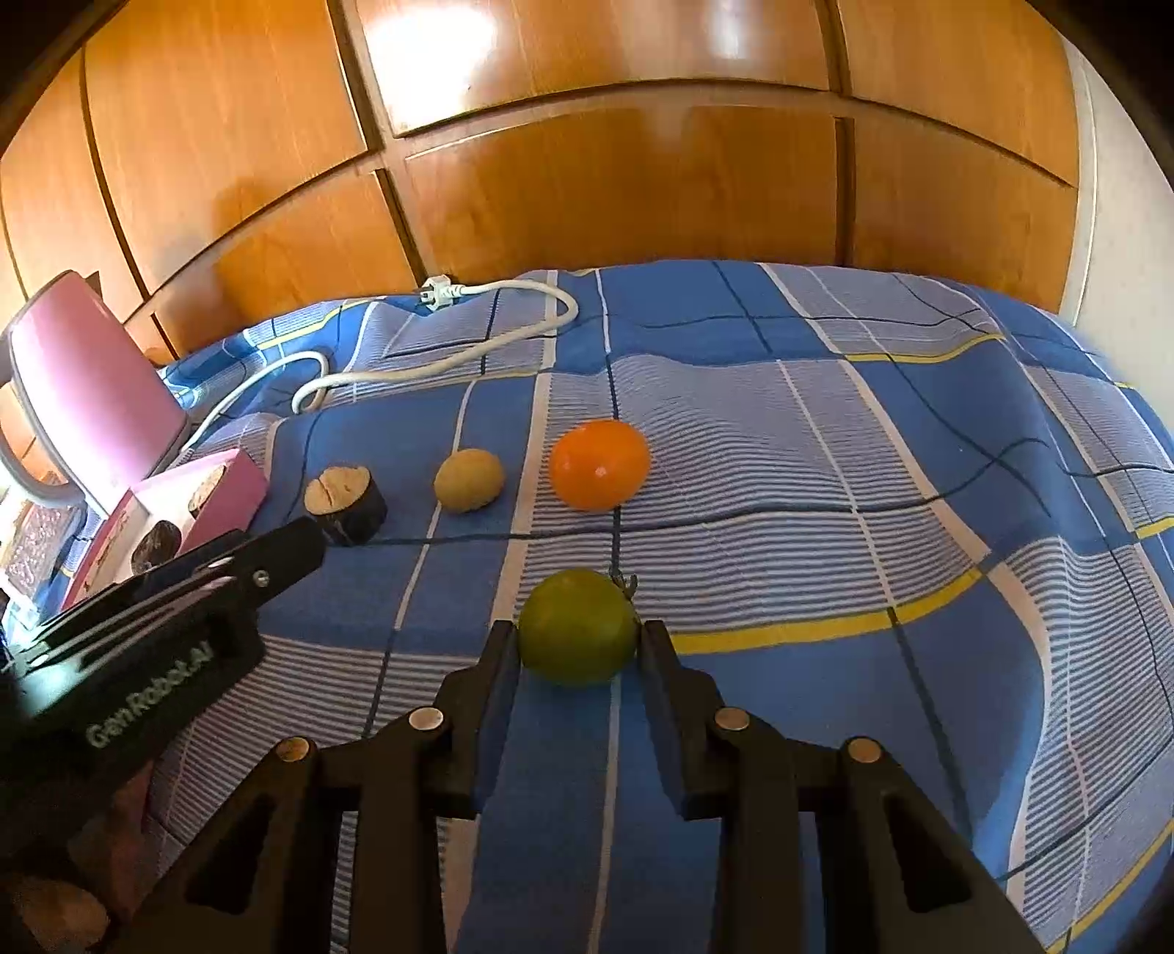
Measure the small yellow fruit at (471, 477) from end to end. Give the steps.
Physical size ≈ 3.0 cm
Opposite edges: (435, 492), (502, 466)
Size in pixels = √((502 − 435)² + (492 − 466)²) = 72 px
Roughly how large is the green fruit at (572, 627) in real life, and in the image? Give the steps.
Physical size ≈ 3.1 cm
Opposite edges: (518, 627), (637, 627)
Size in pixels = 637 − 518 = 119 px
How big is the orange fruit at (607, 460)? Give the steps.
Physical size ≈ 3.8 cm
Opposite edges: (552, 488), (645, 442)
Size in pixels = √((645 − 552)² + (488 − 442)²) = 104 px
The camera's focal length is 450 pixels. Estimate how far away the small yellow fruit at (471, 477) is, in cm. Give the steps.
Distance = focal length × physical size / size in pixels = 450 × 3.0 / 72 = 18.8 cm
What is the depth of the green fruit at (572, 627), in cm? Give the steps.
Distance = focal length × physical size / size in pixels = 450 × 3.1 / 119 = 11.7 cm
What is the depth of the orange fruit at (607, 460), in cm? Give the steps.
Distance = focal length × physical size / size in pixels = 450 × 3.8 / 104 = 16.4 cm
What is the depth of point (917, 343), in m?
0.216
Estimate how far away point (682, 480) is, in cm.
17.5
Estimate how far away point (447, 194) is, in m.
0.300
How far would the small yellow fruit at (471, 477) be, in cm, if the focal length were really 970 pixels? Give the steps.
Distance = focal length × physical size / size in pixels = 970 × 3.0 / 72 = 40.4 cm
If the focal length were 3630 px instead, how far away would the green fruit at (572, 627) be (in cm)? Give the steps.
Distance = focal length × physical size / size in pixels = 3630 × 3.1 / 119 = 94.6 cm
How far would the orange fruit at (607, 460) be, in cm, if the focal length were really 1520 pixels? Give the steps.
Distance = focal length × physical size / size in pixels = 1520 × 3.8 / 104 = 55.5 cm
